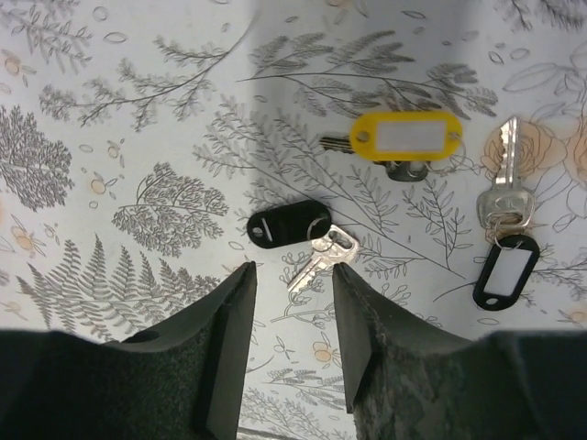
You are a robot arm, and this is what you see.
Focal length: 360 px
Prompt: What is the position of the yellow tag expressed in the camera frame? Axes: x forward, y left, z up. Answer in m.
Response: 0.162, -0.042, 0.039

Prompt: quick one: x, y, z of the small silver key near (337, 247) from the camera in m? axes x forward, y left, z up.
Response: 0.197, -0.022, -0.013

